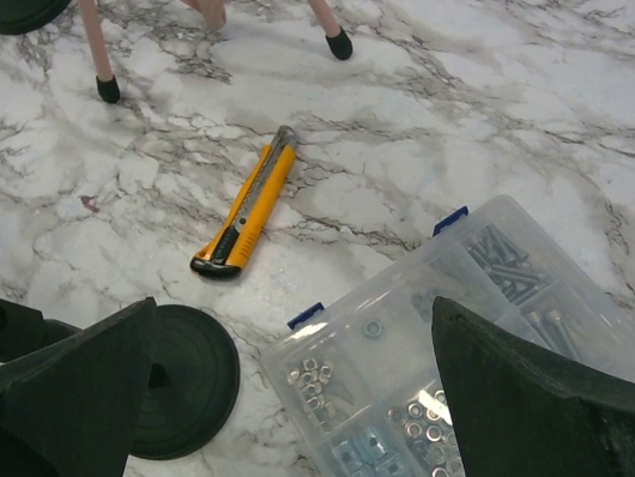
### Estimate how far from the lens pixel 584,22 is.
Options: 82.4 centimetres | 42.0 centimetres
42.0 centimetres

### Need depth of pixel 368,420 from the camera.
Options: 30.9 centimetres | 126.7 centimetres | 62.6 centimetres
30.9 centimetres

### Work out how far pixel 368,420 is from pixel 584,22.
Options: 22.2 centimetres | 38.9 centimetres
38.9 centimetres

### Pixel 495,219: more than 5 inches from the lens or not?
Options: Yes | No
Yes

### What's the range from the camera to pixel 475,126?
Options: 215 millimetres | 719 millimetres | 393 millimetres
393 millimetres

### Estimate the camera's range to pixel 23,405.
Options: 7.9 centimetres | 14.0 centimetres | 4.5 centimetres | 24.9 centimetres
7.9 centimetres

